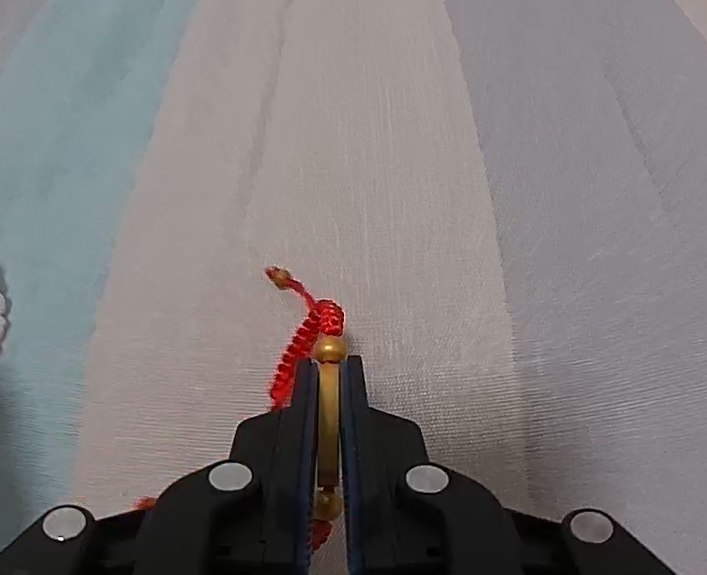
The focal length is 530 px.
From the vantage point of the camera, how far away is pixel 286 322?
0.176m

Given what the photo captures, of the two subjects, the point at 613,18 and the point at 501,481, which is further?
the point at 613,18

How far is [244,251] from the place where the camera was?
0.192m

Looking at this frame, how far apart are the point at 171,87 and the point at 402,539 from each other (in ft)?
0.793

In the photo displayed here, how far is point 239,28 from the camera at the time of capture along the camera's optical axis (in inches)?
10.19

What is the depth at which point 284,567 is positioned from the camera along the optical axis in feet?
0.224

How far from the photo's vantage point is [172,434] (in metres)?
0.163

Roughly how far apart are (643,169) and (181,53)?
0.237 meters

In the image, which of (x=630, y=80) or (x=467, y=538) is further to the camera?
(x=630, y=80)

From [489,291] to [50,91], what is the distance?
26.8cm

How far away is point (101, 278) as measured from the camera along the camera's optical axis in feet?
0.639

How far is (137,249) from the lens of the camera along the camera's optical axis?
19.9 centimetres

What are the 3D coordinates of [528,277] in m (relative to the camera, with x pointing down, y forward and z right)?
(-0.003, 0.175, 0.060)

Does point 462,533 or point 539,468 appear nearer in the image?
point 462,533

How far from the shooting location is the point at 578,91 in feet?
0.693

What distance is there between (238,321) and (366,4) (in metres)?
0.187

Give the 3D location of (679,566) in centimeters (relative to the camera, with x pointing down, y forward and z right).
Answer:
(9.1, 12.7, 10.4)
